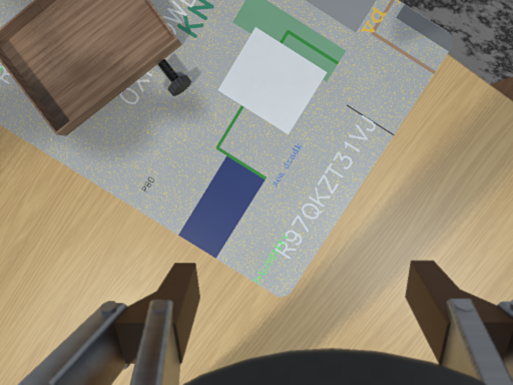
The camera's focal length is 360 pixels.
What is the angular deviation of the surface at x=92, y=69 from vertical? 90°.
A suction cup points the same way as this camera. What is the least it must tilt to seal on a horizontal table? 5°.
